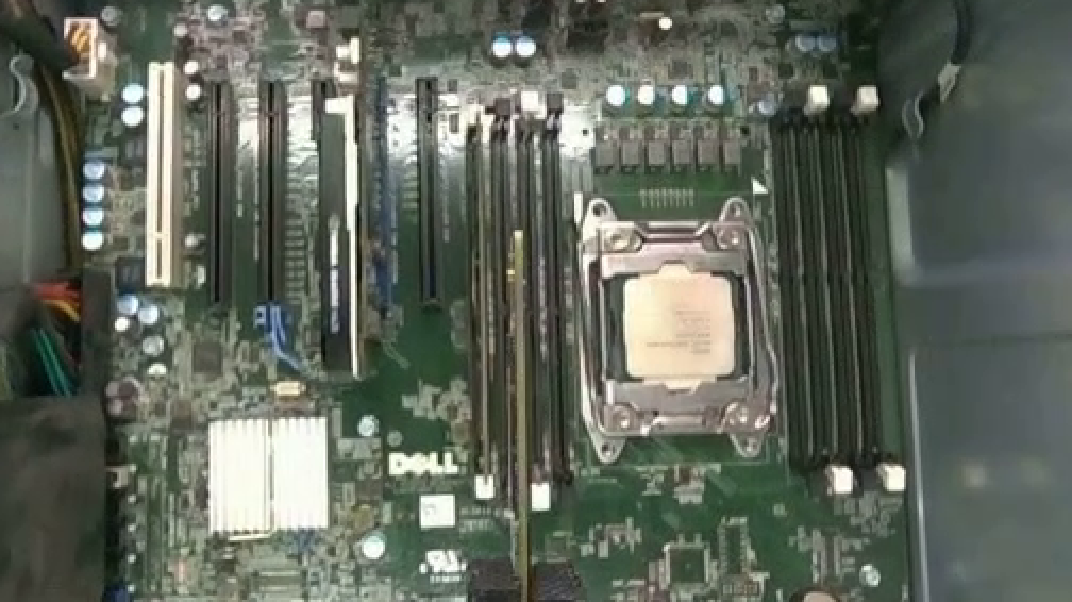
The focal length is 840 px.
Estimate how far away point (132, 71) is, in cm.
33.3
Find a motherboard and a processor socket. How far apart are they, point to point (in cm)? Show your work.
Motherboard: at (498, 260), depth ≈ 33.0 cm
Processor socket: at (673, 341), depth ≈ 32.6 cm
Gap in the image plane ≈ 7.4 cm
Depth gap = 33.0 − 32.6 = 0.4 cm
Distance = √(gap in the image plane² + depth gap²) = √(7.4² + 0.4²) = 7.4 cm
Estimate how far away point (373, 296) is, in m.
0.301
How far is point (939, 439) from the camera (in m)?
0.314
